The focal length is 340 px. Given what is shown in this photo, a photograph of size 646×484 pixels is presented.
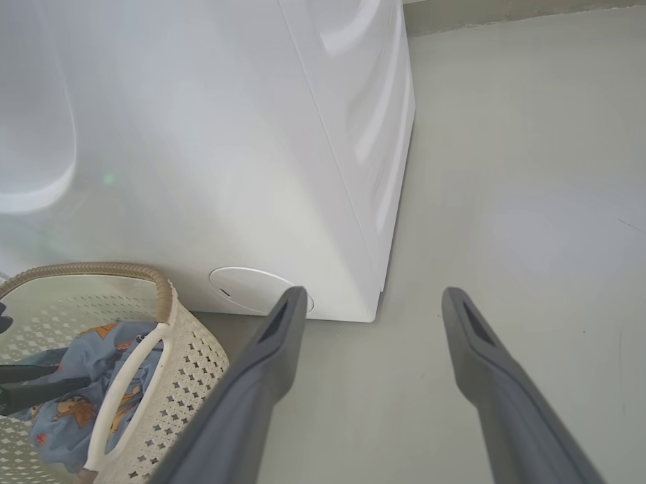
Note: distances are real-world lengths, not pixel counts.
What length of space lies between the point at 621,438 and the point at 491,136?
1.379ft

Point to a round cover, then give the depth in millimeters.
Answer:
(245,297), 374 millimeters

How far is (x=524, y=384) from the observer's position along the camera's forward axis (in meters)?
0.07

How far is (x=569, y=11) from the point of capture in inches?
26.22

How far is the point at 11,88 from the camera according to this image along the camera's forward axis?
229 millimetres

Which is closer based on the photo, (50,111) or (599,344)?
(50,111)

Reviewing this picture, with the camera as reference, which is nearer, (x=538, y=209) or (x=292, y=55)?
(x=292, y=55)

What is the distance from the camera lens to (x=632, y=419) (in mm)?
246

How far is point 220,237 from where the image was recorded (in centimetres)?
28.3

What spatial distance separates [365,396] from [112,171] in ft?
0.93

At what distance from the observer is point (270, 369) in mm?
77

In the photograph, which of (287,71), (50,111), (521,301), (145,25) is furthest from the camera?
(521,301)

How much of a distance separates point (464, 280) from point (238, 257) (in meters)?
0.24

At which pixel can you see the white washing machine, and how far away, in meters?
[231, 167], 0.211 meters

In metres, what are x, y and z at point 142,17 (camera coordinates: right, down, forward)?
(-0.075, -0.094, 0.150)

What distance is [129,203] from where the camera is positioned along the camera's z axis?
275mm

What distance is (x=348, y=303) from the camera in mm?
330

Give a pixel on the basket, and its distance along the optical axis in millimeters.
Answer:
(189, 367), 324 millimeters

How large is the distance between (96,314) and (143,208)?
263 millimetres

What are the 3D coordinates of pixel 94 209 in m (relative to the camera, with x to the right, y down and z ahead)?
(-0.181, -0.026, 0.295)
